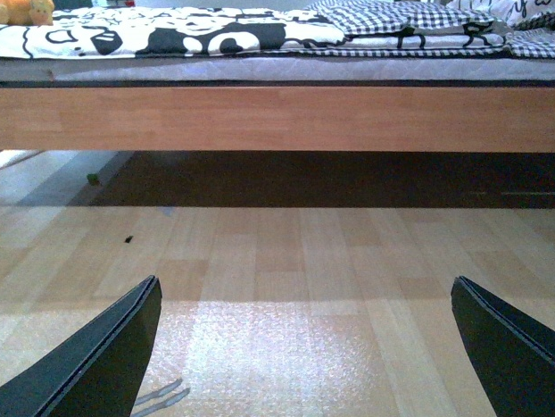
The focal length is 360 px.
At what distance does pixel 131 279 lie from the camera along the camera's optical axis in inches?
34.72

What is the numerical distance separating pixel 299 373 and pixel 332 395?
71 millimetres

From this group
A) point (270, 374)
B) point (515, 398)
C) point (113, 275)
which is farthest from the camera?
point (113, 275)

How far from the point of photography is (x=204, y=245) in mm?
995

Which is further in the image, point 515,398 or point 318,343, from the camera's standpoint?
point 318,343

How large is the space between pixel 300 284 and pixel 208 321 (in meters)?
0.238

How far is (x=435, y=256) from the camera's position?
3.135 feet

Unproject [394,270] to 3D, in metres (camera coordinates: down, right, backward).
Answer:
(0.159, 0.302, -0.914)

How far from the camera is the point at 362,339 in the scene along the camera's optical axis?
0.726m

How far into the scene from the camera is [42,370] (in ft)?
0.219

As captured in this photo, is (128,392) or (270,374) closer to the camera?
(128,392)

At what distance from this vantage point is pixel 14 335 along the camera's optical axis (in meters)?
0.728

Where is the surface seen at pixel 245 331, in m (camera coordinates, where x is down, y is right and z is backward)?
(0.260, -0.067, -0.748)

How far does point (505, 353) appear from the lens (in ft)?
0.266

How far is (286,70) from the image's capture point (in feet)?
2.820

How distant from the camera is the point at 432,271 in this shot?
91.0 cm

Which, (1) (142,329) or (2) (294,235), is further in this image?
(2) (294,235)

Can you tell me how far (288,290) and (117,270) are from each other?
44.5cm

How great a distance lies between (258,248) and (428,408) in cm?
54.9

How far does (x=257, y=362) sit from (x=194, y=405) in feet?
0.447

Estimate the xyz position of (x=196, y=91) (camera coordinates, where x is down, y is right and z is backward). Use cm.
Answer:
(-27.9, -19.3, -84.6)

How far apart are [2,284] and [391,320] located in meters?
0.930

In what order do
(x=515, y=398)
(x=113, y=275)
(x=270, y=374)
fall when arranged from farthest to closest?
1. (x=113, y=275)
2. (x=270, y=374)
3. (x=515, y=398)
